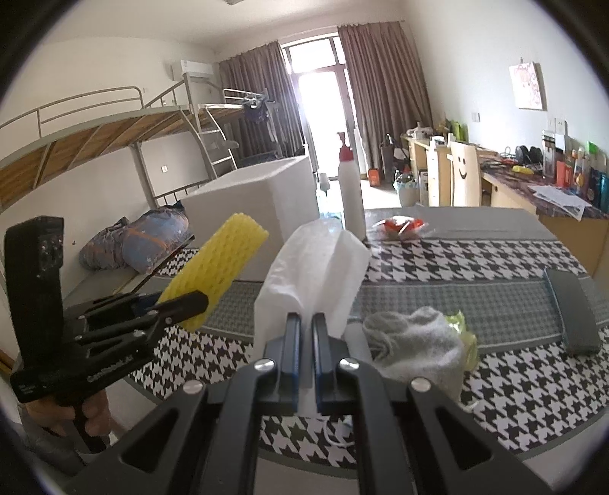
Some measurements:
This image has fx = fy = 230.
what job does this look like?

It looks like two grippers, at least one of them hand-held, are being used to handle or tidy household items on a table.

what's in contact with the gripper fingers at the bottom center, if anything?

The fingertips are at a thin, crumpled white item that they seem to be pinching or touching.

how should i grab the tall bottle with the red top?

Grip it around the body and keep it upright, without pressing down on the top.

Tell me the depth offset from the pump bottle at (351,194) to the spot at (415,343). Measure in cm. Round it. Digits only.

-20

